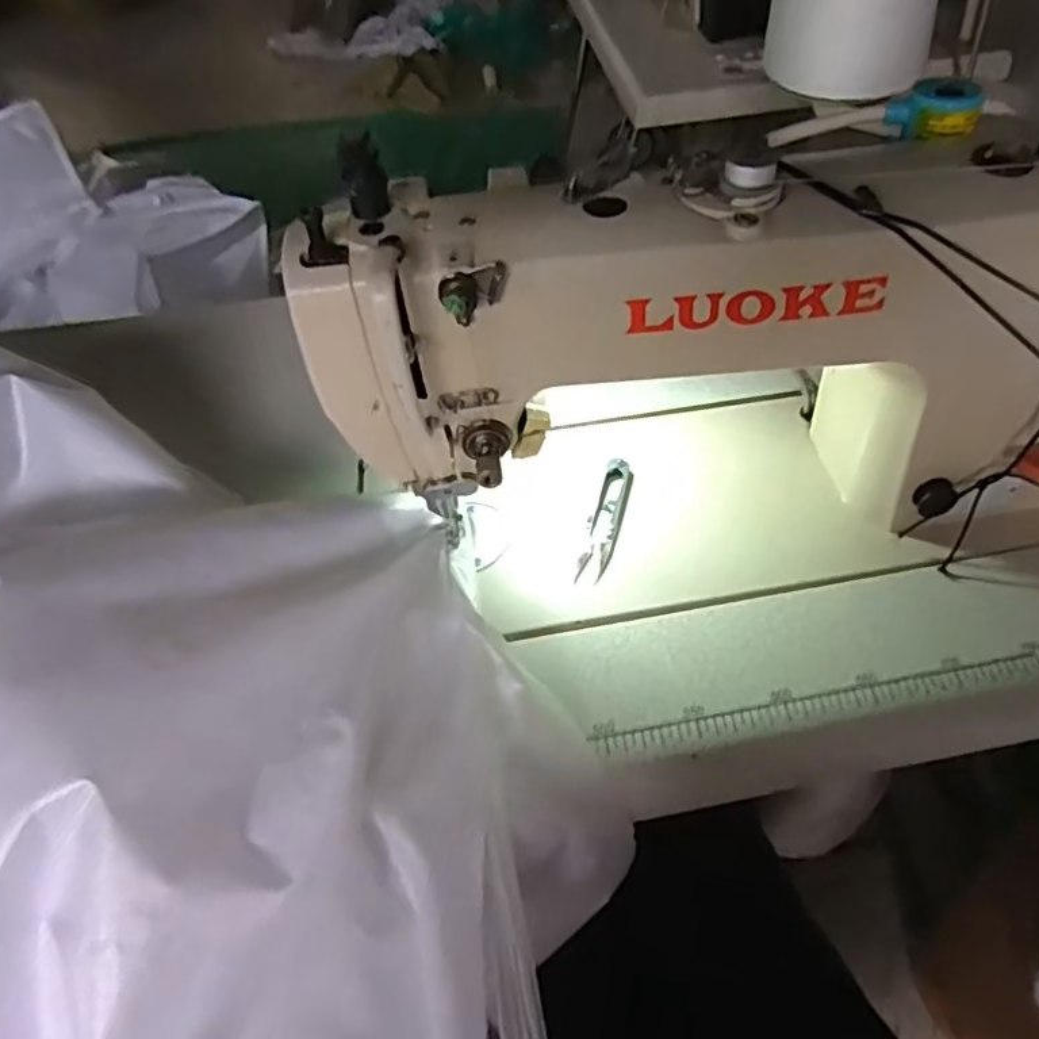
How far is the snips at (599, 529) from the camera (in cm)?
52.4
